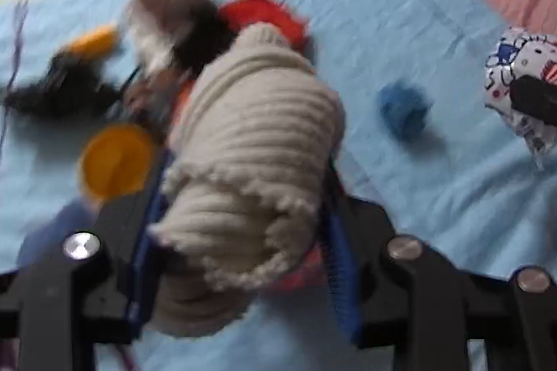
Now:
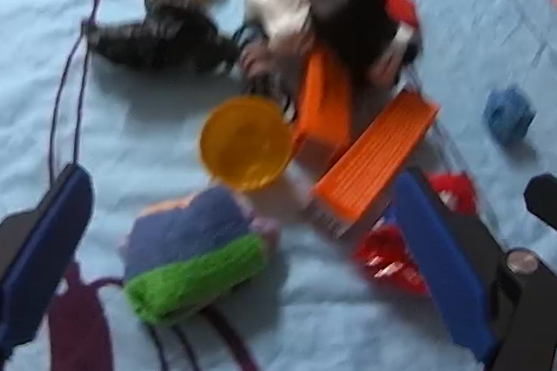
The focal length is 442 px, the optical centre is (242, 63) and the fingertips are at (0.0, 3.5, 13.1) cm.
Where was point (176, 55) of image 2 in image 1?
[71, 103]
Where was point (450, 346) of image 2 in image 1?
[337, 340]
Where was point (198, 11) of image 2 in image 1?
[88, 63]
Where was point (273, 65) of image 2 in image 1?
[153, 99]
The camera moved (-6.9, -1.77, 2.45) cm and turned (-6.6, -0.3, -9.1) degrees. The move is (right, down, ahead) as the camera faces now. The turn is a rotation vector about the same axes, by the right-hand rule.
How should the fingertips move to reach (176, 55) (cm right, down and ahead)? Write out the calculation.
Match in image 1: (71, 103)
Lens distortion: too large to triangulate
Depth by eye ~ 22.3 cm
Right of the camera = (x - centre x) * depth / focal length = (176 - 242) * 22.3 / 442 = -3.3 cm
Down from the camera = (y - centre y) * depth / focal length = (55 - 63) * 22.3 / 442 = -0.4 cm
From the fingertips = (right, down, depth) - fingertips = (-3.3, -0.4, 22.3) - (0.0, 3.5, 13.1) = (-3.3, -3.9, 9.2) cm
Between the fingers? no
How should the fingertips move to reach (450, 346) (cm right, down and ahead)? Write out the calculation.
Match in image 1: (337, 340)
Lens distortion: too large to triangulate
Depth by eye ~ 14.9 cm
Right of the camera ~ 9.2 cm
Down from the camera ~ 12.5 cm
From the fingertips = (right, down, depth) - fingertips = (9.2, 12.5, 14.9) - (0.0, 3.5, 13.1) = (9.2, 9.0, 1.8) cm
Between the fingers? no
